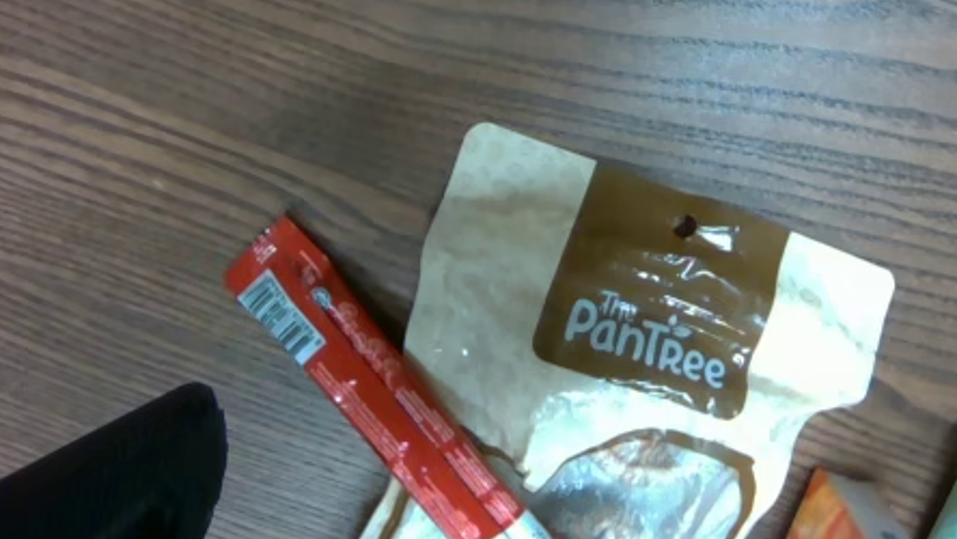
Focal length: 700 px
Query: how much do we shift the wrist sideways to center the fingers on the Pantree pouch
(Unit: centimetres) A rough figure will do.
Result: Best guess: 2 cm to the right.
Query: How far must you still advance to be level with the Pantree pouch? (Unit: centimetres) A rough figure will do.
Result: Around 11 cm to go.
